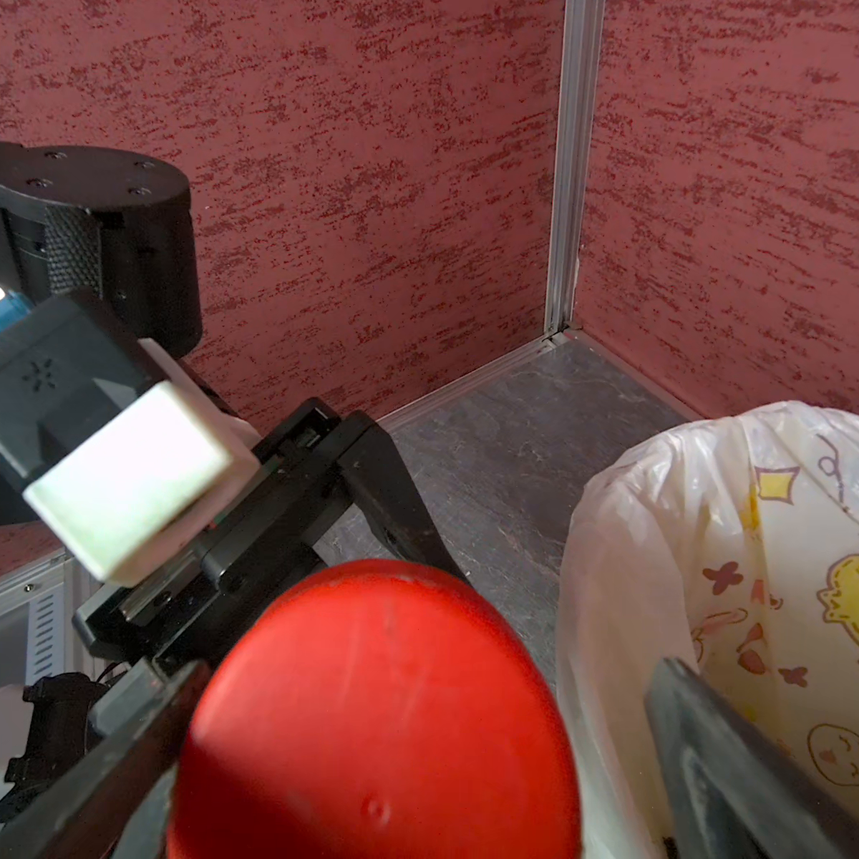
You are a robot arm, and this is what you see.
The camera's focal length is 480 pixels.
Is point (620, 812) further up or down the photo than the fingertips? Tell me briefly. In the photo, point (620, 812) appears further down.
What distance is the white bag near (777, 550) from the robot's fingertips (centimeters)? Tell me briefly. I estimate 26.1 cm.
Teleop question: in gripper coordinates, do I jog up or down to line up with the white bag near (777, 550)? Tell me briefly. Move the gripper down.
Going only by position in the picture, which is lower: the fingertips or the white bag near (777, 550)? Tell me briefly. In the picture, the fingertips appear lower than the white bag near (777, 550).
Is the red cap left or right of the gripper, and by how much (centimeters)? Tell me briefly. 0.9 cm left, approximately.
